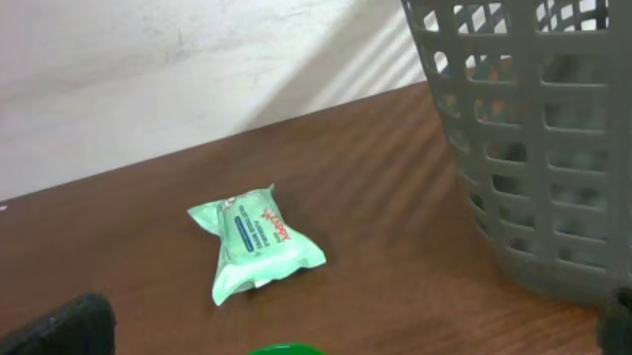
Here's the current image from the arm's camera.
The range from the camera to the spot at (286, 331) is 33.4 centimeters.
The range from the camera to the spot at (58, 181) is 68.1 centimeters.
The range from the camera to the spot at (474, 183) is 25.0 centimeters.
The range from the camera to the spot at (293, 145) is 57.1 centimeters.
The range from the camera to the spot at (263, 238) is 37.9 centimeters.
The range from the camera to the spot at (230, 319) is 36.1 centimeters.
